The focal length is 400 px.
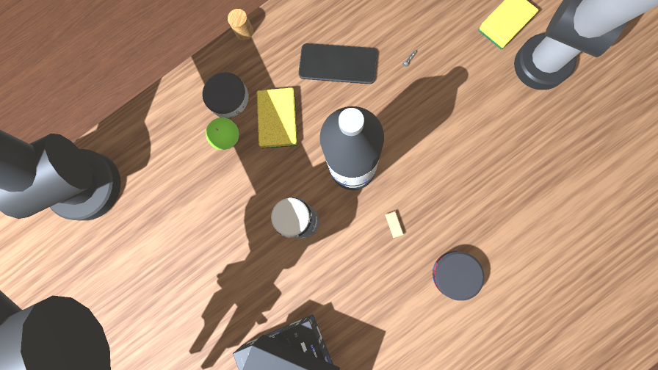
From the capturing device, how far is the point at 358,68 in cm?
80.1

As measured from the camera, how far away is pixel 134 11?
1.554 meters

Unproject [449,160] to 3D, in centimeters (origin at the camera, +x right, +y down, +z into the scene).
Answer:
(22.9, -4.7, 77.2)

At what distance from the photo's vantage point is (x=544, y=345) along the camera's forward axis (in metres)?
0.716

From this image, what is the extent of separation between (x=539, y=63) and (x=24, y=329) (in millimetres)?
826

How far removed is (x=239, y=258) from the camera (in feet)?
2.535

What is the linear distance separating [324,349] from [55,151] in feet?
1.832

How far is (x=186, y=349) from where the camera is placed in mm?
756

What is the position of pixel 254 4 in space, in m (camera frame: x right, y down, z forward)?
(-0.281, -0.682, 1.525)

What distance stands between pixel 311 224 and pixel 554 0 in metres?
0.658

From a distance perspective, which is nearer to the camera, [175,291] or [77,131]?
[175,291]

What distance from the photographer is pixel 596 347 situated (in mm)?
710

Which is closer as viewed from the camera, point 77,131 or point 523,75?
point 523,75

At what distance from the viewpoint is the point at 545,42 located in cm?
70.3

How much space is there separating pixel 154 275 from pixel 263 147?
0.324 m

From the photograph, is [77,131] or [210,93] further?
[77,131]

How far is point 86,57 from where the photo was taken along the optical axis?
5.052 ft
